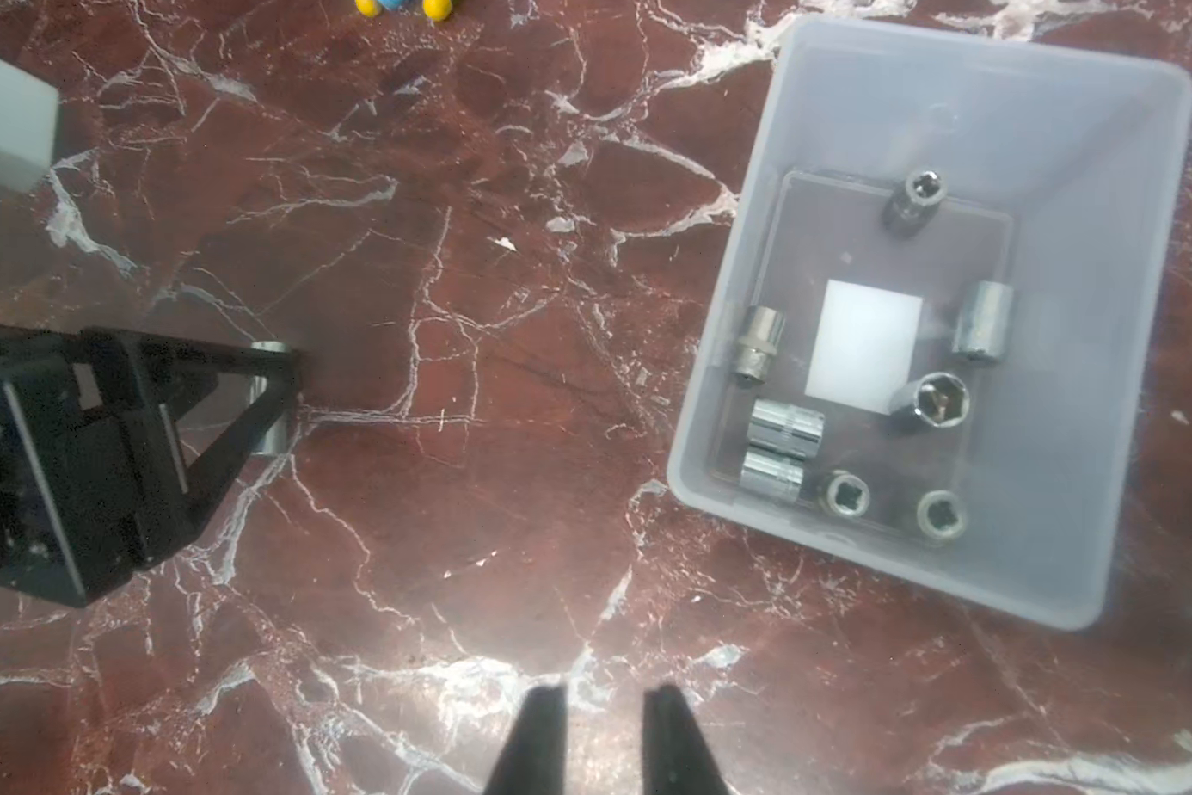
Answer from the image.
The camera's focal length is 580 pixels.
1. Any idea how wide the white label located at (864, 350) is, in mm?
roughly 37 mm
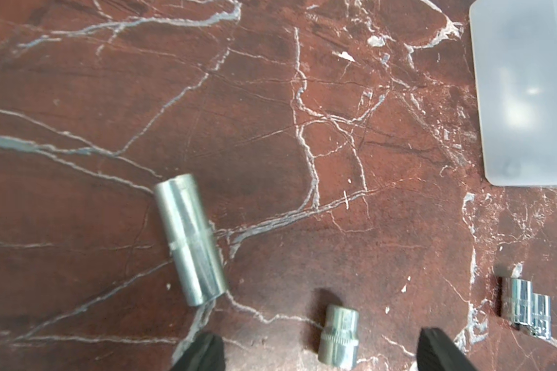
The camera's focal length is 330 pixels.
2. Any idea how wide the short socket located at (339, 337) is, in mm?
roughly 18 mm
